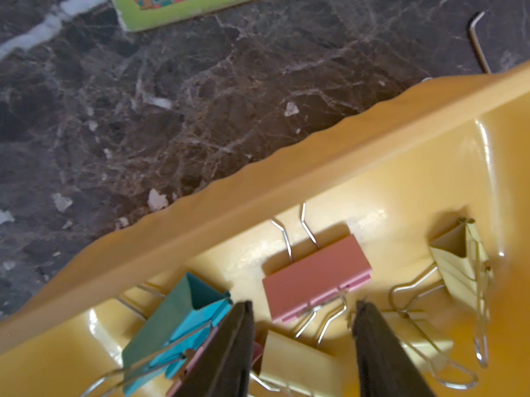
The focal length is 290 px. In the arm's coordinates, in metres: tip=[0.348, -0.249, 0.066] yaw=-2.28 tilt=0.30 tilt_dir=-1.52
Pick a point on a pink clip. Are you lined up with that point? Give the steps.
Pink clip: pixel (317, 277)
Where the gripper would land: (283, 239)
Gap right in the image: about 0.014 m
Gap up in the image: about -0.015 m
Image right, in the arm's axes = (cos(yaw), sin(yaw)) = (cos(-2.28), sin(-2.28)) = (-0.651, -0.759)
Image up, in the arm's axes = (-sin(yaw), cos(yaw)) = (0.759, -0.651)
Move = gap right * image right + gap up * image up = 0.014 * (-0.651, -0.759) + (-0.015) * (0.759, -0.651) = (-0.020, -0.001) m
New position = tip + move = (0.348, -0.249) + (-0.020, -0.001) = (0.328, -0.250) m
Distance to move = sqrt((-0.020)^2 + (-0.001)^2) = 0.02002 m
Lined up (within 0.02 m)? 0.02002 >= 0.02, so no
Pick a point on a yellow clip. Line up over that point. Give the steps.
Yellow clip: pixel (299, 361)
Where the gripper would land: (283, 239)
Gap right in the image: about 0.004 m
Gap up in the image: about -0.062 m
Image right, in the arm's axes = (cos(yaw), sin(yaw)) = (cos(-2.28), sin(-2.28)) = (-0.651, -0.759)
Image up, in the arm's axes = (-sin(yaw), cos(yaw)) = (0.759, -0.651)
Move = gap right * image right + gap up * image up = 0.004 * (-0.651, -0.759) + (-0.062) * (0.759, -0.651) = (-0.050, 0.037) m
New position = tip + move = (0.348, -0.249) + (-0.050, 0.037) = (0.298, -0.212) m
Distance to move = sqrt((-0.050)^2 + 0.037^2) = 0.062 m
Lined up before the move (within 0.02 m)? 0.062 >= 0.02, so no
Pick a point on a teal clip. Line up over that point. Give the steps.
Teal clip: pixel (175, 321)
Where the gripper would land: (283, 239)
Gap right in the image: about -0.050 m
Gap up in the image: about -0.022 m
Image right, in the arm's axes = (cos(yaw), sin(yaw)) = (cos(-2.28), sin(-2.28)) = (-0.651, -0.759)
Image up, in the arm's axes = (-sin(yaw), cos(yaw)) = (0.759, -0.651)
Move = gap right * image right + gap up * image up = -0.050 * (-0.651, -0.759) + (-0.022) * (0.759, -0.651) = (0.016, 0.052) m
New position = tip + move = (0.348, -0.249) + (0.016, 0.052) = (0.364, -0.197) m
Distance to move = sqrt(0.016^2 + 0.052^2) = 0.054 m
Lined up before the move (within 0.02 m)? 0.054 >= 0.02, so no
